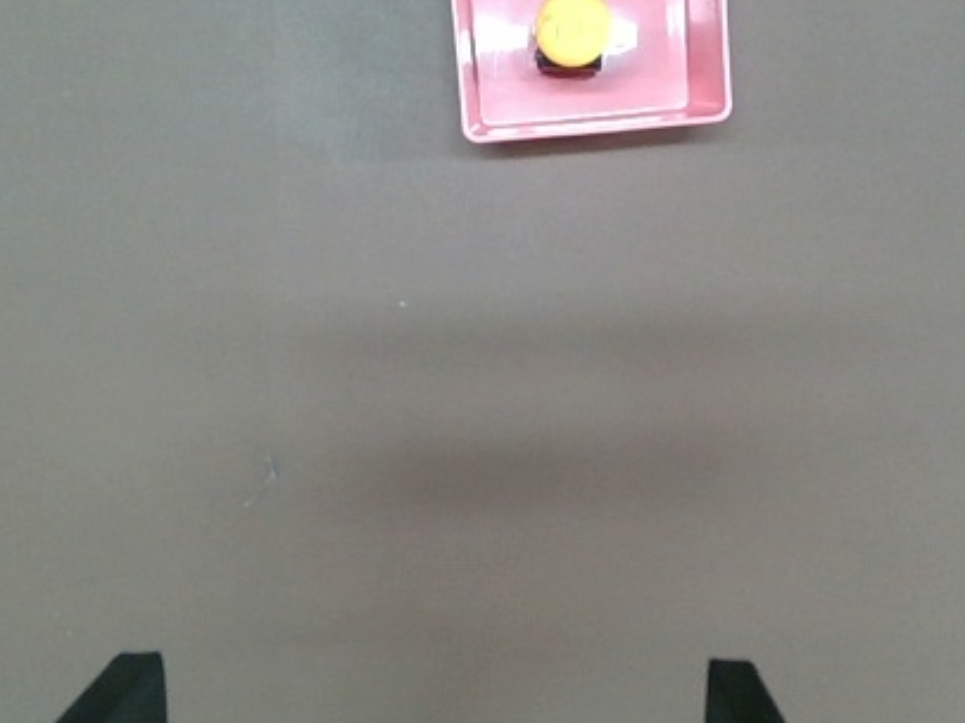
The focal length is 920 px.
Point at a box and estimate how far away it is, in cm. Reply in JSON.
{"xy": [699, 3], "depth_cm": 51.6}
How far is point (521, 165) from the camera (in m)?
0.565
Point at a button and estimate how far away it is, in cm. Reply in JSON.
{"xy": [571, 24], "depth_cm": 46.6}
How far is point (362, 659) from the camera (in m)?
0.630
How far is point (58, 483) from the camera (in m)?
0.603
